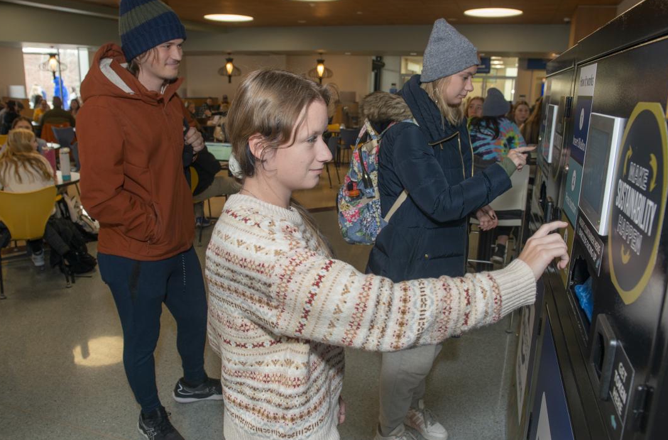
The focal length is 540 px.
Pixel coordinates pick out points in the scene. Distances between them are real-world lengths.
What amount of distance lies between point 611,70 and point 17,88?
19.2 metres

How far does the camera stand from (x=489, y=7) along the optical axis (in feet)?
29.9

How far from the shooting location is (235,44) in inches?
518

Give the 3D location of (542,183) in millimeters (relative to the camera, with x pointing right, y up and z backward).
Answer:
(721, 125, -1868)

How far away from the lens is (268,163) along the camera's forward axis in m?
1.10

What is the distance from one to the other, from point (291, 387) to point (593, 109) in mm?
813

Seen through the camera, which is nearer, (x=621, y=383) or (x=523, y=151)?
(x=621, y=383)

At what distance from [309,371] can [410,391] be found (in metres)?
1.01

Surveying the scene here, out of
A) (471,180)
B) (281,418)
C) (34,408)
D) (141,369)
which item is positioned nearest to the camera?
(281,418)

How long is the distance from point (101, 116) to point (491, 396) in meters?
2.15

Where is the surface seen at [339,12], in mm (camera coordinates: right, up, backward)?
(106, 3821, -10028)

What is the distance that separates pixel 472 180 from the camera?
1766 mm

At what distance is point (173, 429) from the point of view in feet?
7.49

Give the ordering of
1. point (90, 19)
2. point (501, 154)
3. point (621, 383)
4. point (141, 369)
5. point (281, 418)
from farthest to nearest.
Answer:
point (90, 19), point (501, 154), point (141, 369), point (281, 418), point (621, 383)

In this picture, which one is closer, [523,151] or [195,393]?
[523,151]

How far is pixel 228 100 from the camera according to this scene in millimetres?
16090

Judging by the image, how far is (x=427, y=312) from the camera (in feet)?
3.11

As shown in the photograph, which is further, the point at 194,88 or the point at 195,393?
the point at 194,88

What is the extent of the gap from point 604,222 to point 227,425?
3.01ft

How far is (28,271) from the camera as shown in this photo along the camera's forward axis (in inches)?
177

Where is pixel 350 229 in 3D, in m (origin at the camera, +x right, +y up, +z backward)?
(0.06, -0.04, -2.12)

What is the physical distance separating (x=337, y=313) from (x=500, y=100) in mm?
3557

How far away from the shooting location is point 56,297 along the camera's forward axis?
3.94 metres
